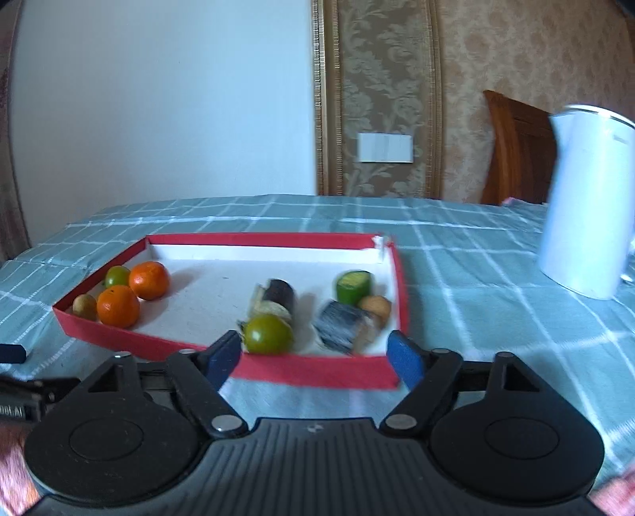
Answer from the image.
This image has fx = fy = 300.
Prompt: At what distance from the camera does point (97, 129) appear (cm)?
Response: around 74.4 cm

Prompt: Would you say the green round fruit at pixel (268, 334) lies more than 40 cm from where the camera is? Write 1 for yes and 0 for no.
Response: 0

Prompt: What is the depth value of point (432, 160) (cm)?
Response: around 87.2 cm

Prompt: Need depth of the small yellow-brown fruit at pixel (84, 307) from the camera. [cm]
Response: around 22.3 cm

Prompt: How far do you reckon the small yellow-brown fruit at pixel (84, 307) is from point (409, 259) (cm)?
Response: around 36.9 cm

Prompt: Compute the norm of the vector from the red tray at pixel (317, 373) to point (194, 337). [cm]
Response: around 11.6 cm

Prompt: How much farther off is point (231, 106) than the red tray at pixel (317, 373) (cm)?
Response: around 62.8 cm

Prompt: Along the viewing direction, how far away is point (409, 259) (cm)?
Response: around 35.5 cm

